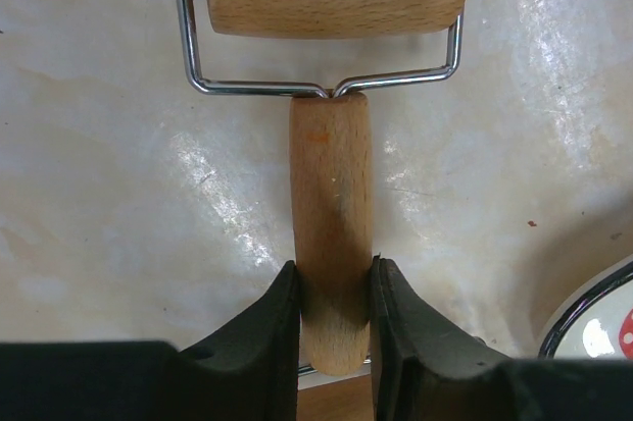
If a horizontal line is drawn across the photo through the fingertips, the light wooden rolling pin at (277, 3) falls above it.
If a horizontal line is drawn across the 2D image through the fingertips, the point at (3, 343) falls below it.
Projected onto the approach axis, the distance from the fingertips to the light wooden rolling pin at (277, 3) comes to 22 millimetres.
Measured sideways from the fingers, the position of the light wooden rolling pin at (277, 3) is 15 millimetres left.
